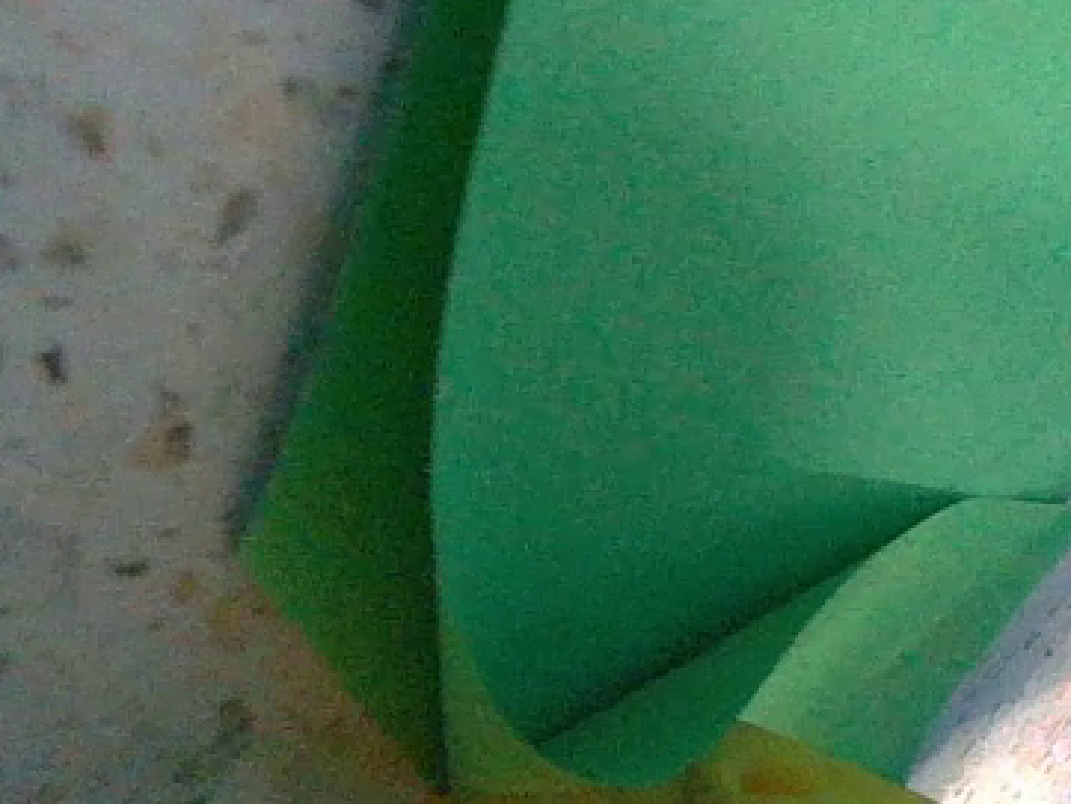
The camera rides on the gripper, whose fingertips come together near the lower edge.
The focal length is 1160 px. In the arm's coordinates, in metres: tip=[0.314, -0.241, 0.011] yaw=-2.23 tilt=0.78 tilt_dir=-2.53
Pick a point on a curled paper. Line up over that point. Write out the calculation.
Curled paper: pixel (903, 93)
Where the gripper would land: (661, 759)
Gap right in the picture: about 0.019 m
Gap up in the picture: about 0.054 m
Picture right, in the arm's axes = (cos(yaw), sin(yaw)) = (cos(-2.23), sin(-2.23)) = (-0.612, -0.790)
Picture up, in the arm's axes = (-sin(yaw), cos(yaw)) = (0.790, -0.612)
Move = gap right * picture right + gap up * picture up = 0.019 * (-0.612, -0.790) + 0.054 * (0.790, -0.612) = (0.031, -0.048) m
Goal = tip + move = (0.314, -0.241) + (0.031, -0.048) = (0.345, -0.289) m
Length of the move = sqrt(0.031^2 + (-0.048)^2) = 0.057 m
Lined up before the move (within 0.02 m)? 0.057 >= 0.02, so no
